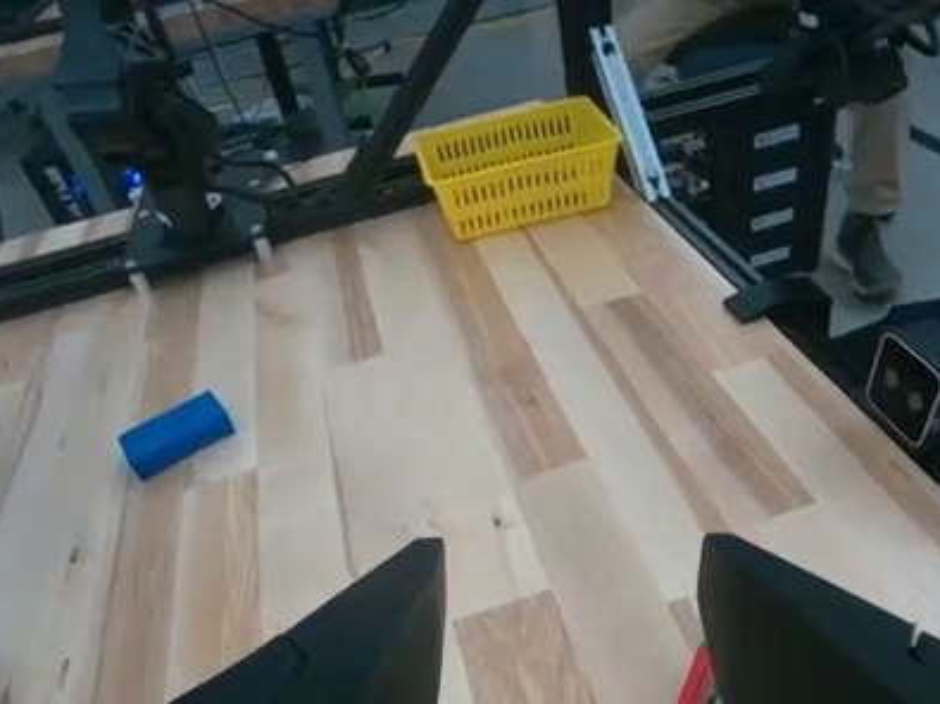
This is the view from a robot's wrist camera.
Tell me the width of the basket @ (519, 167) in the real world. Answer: 14.6 centimetres.
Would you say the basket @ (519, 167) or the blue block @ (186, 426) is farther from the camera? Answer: The basket.
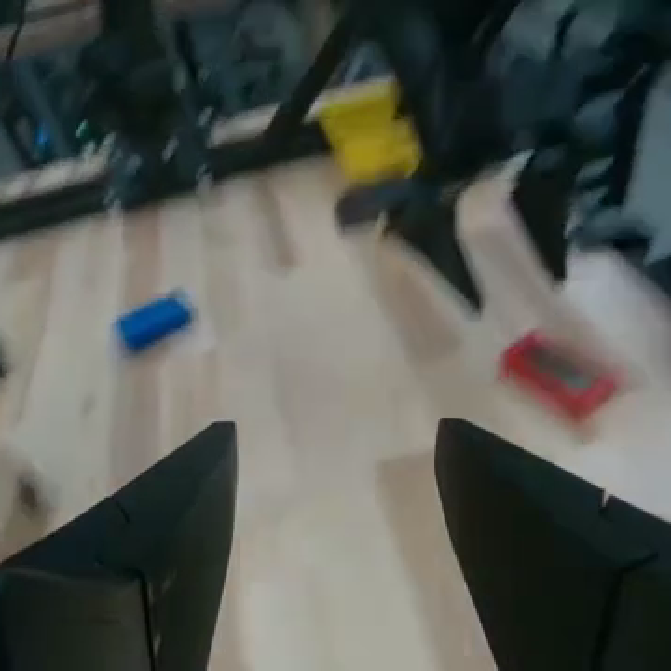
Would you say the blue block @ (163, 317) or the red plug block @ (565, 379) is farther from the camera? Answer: The blue block.
